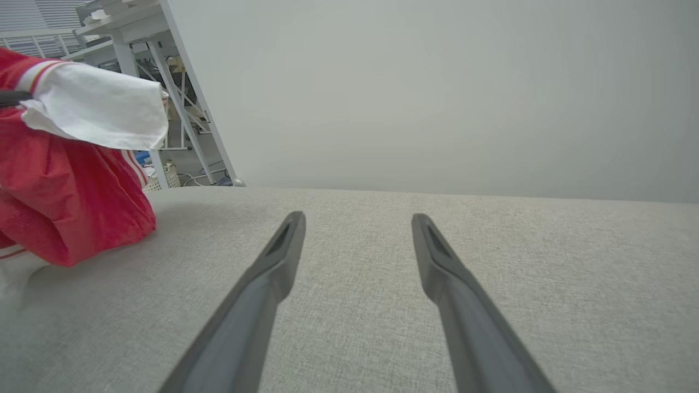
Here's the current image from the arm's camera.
(1) Camera-to-point at 67,174 range? Tell me briefly.
Solution: Depth: 27.4 centimeters.
(2) quick q: the point at 415,359 farther from cam than the point at 96,363?
Solution: no
(3) How far away from the viewer does the point at 485,170 sit? Answer in a sentence.
Solution: It's about 54.3 centimeters away.
(4) Which one is more in the foreground, the point at 258,232 or the point at 350,356? Tell me briefly.
Solution: the point at 350,356
(5) So how far is the point at 67,174 from the point at 305,44? Tell me briefly.
Solution: Around 44.7 centimeters, point to point.
(6) From the viewpoint of this shot, is the point at 305,44 under 100 centimeters away?
Solution: yes
